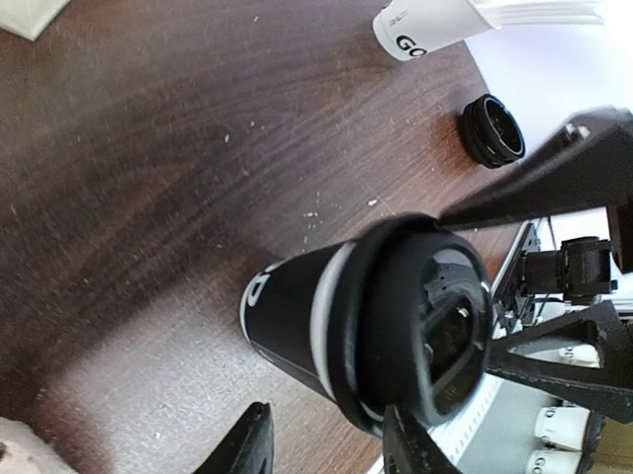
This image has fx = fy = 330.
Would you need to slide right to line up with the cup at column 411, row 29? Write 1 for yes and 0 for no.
1
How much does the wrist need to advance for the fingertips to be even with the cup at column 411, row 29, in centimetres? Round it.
26
